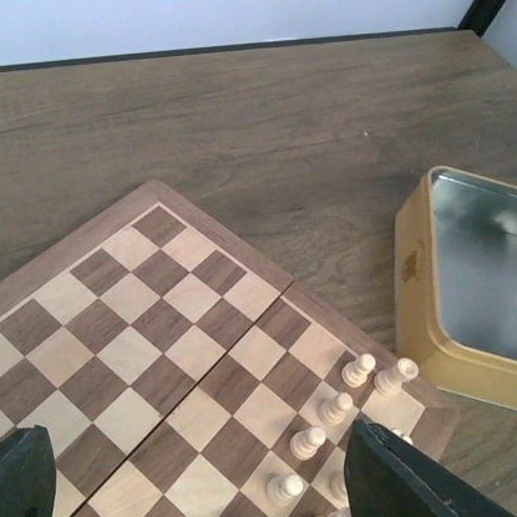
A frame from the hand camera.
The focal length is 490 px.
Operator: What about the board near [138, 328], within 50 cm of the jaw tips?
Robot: yep
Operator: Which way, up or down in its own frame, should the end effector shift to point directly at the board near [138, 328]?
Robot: down
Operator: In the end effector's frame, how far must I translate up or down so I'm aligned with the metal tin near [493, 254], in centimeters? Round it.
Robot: down: 10 cm
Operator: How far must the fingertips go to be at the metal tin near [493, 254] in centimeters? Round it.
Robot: 45 cm
